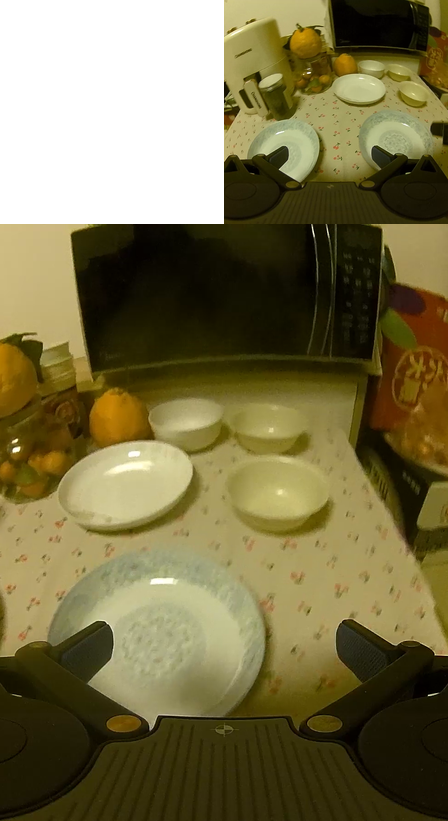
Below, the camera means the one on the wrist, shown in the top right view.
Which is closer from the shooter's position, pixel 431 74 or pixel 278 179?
pixel 278 179

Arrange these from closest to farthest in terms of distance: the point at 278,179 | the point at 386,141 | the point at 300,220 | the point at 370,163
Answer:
the point at 300,220, the point at 278,179, the point at 370,163, the point at 386,141

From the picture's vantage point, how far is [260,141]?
0.865ft

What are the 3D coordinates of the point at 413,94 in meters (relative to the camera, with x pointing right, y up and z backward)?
(0.263, 0.062, -0.373)

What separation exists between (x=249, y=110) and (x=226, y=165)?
1.172ft

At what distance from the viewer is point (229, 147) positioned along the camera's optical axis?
0.881 feet

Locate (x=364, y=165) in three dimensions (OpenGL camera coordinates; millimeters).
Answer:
(56, -102, -226)

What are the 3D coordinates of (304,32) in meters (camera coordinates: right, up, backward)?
(-0.084, 0.221, -0.296)

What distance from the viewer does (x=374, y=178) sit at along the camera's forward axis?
2.48 inches

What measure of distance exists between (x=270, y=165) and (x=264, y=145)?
23.3 cm

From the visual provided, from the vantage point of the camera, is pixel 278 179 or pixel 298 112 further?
pixel 298 112

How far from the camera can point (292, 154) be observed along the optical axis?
248mm

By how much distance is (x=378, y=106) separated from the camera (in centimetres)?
35.4

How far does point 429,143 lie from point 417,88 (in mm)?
217

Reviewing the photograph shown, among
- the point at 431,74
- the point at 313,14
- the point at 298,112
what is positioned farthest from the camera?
the point at 431,74

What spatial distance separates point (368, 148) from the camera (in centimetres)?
24.7

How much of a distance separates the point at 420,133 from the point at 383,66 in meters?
0.318

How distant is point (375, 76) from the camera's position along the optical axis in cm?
45.1

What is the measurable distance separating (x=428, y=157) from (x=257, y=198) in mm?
114

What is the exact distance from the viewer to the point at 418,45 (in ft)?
1.385

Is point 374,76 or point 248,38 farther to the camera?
point 374,76

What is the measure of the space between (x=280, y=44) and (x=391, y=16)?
0.412 m

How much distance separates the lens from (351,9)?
346 millimetres
